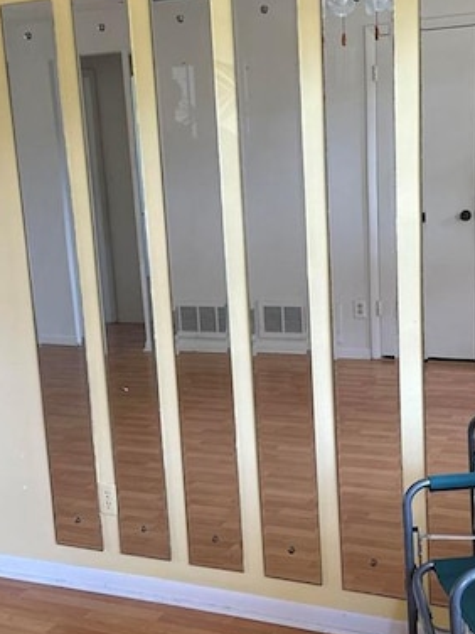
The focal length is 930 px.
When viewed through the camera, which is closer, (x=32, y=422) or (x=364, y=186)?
(x=364, y=186)

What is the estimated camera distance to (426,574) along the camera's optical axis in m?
2.35

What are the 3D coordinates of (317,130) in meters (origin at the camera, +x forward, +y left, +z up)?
(2.69, -0.23, 0.53)

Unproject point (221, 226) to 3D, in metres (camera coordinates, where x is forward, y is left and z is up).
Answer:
(2.88, 0.05, 0.28)

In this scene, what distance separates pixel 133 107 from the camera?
2.94 m

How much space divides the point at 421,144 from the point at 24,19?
138cm

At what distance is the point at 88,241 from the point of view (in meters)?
3.10

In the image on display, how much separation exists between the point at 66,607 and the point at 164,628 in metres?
0.41

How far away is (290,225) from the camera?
9.17 feet

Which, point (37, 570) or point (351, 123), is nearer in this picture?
point (351, 123)

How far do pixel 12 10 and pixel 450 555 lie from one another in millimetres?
2236

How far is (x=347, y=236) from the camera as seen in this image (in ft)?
9.06

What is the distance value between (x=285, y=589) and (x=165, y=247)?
117 cm

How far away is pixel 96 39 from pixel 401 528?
1.79 metres

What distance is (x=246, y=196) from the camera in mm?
2838

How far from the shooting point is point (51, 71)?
9.98ft

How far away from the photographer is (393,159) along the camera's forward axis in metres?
2.65

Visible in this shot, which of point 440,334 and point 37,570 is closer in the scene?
point 440,334

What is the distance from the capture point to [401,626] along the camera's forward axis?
2.80 metres

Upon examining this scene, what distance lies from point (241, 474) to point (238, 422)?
0.17m

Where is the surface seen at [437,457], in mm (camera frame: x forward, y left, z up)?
(2723, -589, -417)
